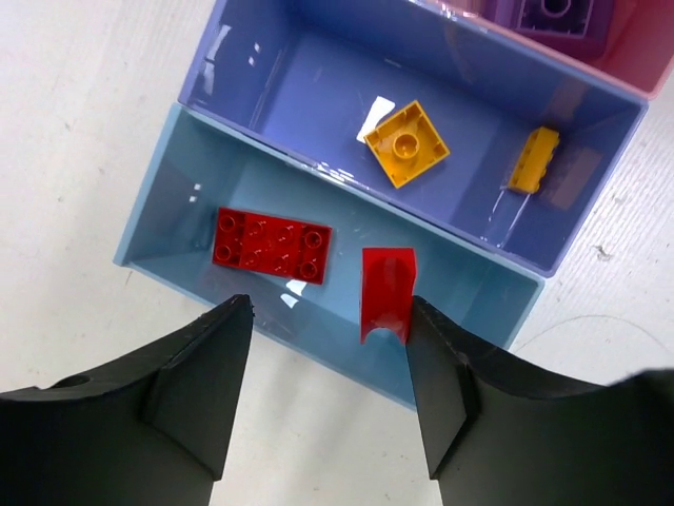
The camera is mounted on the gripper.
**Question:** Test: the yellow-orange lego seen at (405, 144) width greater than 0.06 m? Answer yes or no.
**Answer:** No.

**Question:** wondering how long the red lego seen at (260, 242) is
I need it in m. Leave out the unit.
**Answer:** 0.063

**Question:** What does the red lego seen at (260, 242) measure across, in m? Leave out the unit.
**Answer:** 0.031

